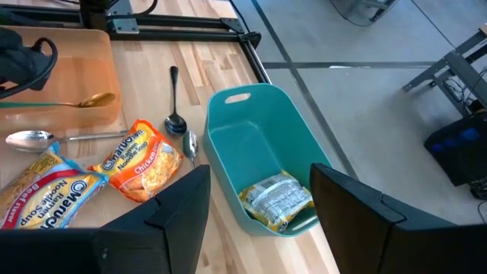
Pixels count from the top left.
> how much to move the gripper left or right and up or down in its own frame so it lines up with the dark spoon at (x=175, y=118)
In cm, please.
left by 15.0 / down by 9.3
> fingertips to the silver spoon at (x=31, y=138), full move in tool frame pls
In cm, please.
left by 34.4 / down by 8.6 / forward by 26.4
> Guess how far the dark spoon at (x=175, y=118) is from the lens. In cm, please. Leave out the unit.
51.6
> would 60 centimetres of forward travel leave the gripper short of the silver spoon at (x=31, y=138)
Nope
